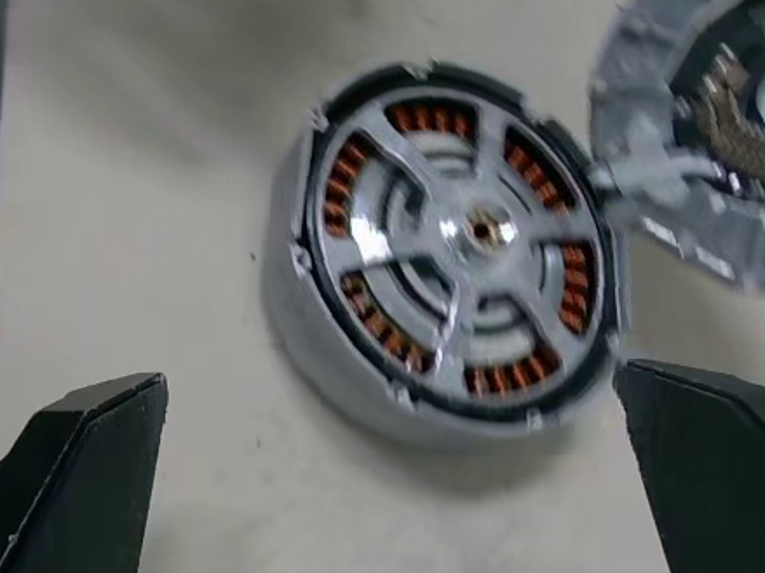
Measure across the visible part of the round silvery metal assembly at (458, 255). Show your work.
Real size ~ 8.7 cm
Endpoints: (267, 255), (617, 255)
Apparent size = 617 - 267 = 350 px
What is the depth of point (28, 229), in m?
0.152
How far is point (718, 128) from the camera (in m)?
0.160
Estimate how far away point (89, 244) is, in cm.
15.6
